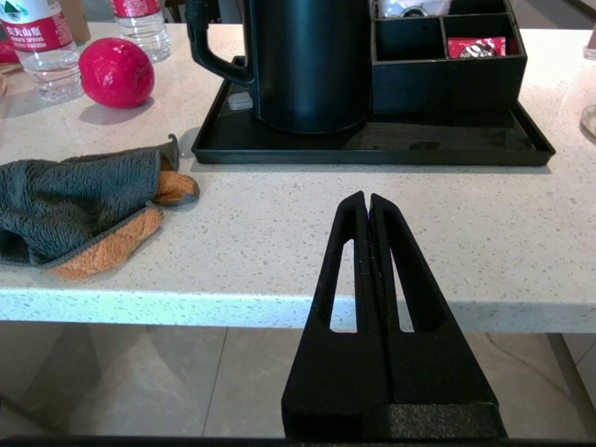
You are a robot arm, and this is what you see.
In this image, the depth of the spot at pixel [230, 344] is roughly 49.0 inches.
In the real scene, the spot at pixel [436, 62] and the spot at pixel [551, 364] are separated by 42.1 inches, point to point.
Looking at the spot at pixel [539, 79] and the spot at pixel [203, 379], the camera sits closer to the spot at pixel [539, 79].
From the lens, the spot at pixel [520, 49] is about 16.4 inches away.
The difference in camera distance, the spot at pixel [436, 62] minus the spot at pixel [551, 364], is -26.7 inches.
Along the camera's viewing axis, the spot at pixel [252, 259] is 12.7 inches out.
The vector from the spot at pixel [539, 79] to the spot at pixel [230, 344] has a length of 41.7 inches.
